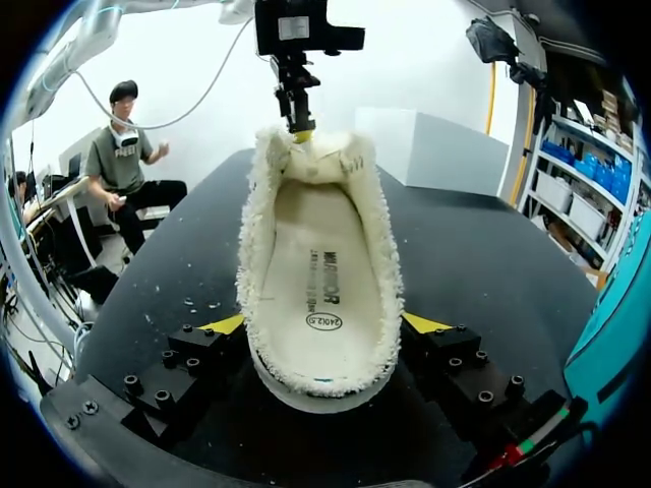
**Question:** Compare the depth of point (455, 255) and the shoe at (320, 255); which is closer to the camera?
**Answer:** The shoe at (320, 255).

**Question:** How far does the camera sit from point (249, 406) in millimetres?
**Answer:** 79 millimeters.

**Question:** Point (259, 208) vs point (496, 150): is the first one nearer the camera?
**Answer:** yes

**Question:** How far off is point (249, 406) from the shoe at (320, 255) in millimetres?
**Answer:** I get 104 millimeters.

**Question:** depth from camera for point (316, 307)
In millimetres, please.
**Answer:** About 107 millimeters from the camera.

**Question:** what is distance of point (459, 151) to the camera
In millimetres, please.
**Answer:** It's 339 millimeters away.

**Question:** How much distance separates the camera from point (374, 136) in millimetres?
**Answer:** Estimated at 482 millimeters.

**Question:** Work out how far point (459, 151) is from point (259, 208). In millimetres, please.
**Answer:** My estimate is 411 millimeters.

